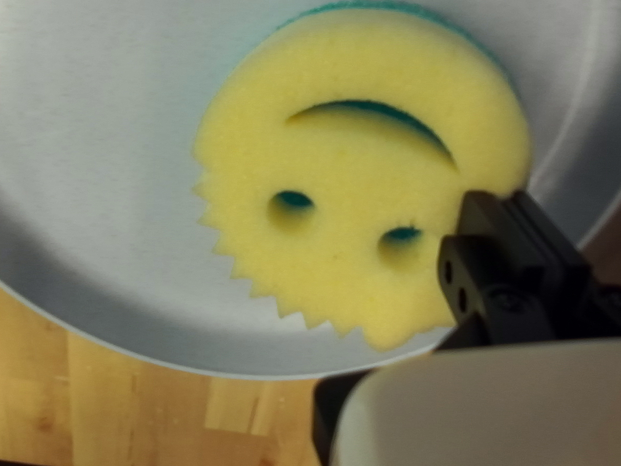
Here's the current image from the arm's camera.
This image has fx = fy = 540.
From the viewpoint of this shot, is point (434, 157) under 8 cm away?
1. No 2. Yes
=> 1. No
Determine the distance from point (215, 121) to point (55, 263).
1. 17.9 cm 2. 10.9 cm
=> 2. 10.9 cm
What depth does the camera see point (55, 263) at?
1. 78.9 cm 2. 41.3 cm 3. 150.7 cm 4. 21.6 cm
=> 4. 21.6 cm
